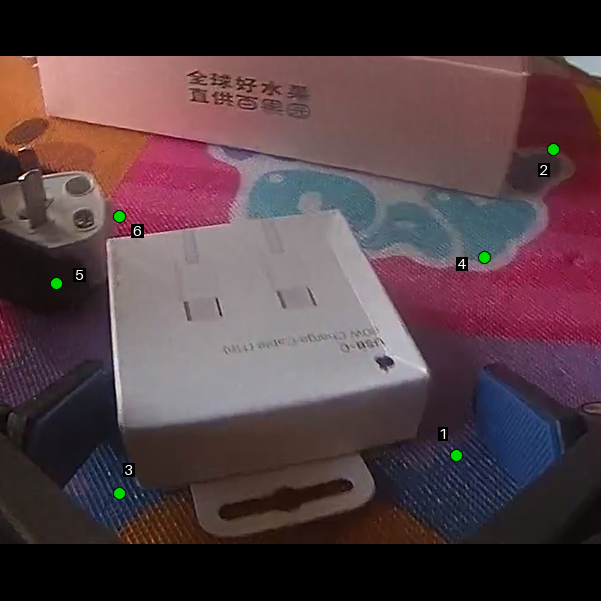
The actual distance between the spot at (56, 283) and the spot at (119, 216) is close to 5.2 centimetres.
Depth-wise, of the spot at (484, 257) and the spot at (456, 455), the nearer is the spot at (456, 455).
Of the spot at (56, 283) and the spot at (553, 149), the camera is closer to the spot at (56, 283).
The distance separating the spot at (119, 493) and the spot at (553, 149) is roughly 22.3 centimetres.
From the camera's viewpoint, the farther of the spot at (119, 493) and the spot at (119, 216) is the spot at (119, 216).
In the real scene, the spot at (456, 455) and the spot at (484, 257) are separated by 8.0 centimetres, point to point.
